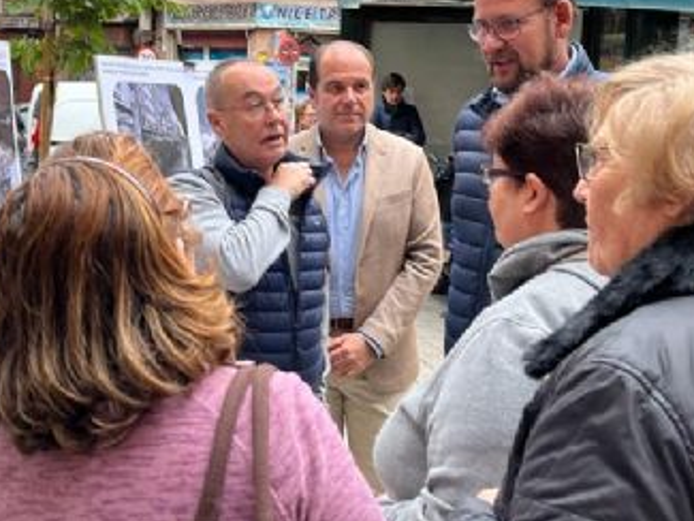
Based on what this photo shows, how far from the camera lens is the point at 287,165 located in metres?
3.13

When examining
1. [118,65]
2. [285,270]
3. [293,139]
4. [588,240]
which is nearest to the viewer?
[588,240]

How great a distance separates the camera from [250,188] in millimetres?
3159

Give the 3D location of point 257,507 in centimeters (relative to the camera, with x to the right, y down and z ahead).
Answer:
(-12, 31, 133)

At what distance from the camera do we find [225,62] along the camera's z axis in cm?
334

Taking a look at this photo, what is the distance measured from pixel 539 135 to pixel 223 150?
4.83 feet

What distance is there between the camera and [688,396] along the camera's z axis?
49.1 inches

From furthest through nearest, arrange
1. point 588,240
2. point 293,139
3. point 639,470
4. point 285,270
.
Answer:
point 293,139 → point 285,270 → point 588,240 → point 639,470

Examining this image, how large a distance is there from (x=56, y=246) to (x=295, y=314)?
195 centimetres

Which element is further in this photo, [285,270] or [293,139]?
[293,139]

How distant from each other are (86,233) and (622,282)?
0.72 metres

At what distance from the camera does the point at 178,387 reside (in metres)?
1.37

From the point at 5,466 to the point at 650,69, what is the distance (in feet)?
3.48

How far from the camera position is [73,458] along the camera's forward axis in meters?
1.37

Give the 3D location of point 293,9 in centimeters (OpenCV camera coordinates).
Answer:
(-137, -643, 2580)

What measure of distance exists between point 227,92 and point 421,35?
7508mm

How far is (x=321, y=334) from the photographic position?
3.42 m

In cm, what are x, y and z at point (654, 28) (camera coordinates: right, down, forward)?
(245, -186, 825)

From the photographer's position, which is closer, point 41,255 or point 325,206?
point 41,255

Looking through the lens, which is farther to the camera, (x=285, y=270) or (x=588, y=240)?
(x=285, y=270)

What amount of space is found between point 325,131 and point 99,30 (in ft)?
18.7

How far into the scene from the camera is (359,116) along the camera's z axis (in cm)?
368

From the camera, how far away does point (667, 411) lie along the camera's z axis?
124 centimetres
